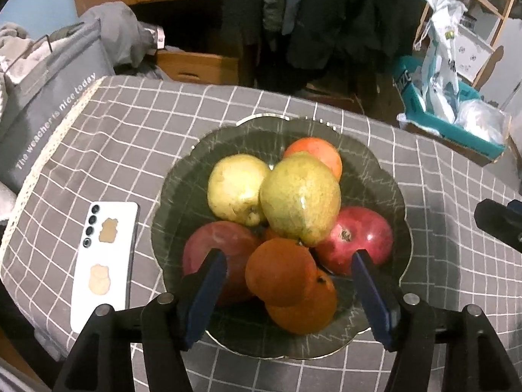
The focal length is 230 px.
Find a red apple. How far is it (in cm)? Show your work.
Location: (359, 229)
Endpoints: (337, 273), (378, 213)
Size in pixels = sqrt((378 - 337)**2 + (273 - 213)**2) = 73 px
Real size ~ 6.4 cm
Depth = focal length * real size / size in pixels = 230 * 6.4 / 73 = 20.2 cm
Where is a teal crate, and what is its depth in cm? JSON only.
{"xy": [405, 66], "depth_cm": 52.4}
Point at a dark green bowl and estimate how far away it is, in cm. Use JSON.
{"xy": [243, 328], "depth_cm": 16.6}
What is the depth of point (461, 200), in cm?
29.0
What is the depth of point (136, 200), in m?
0.24
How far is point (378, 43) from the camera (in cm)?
46.5
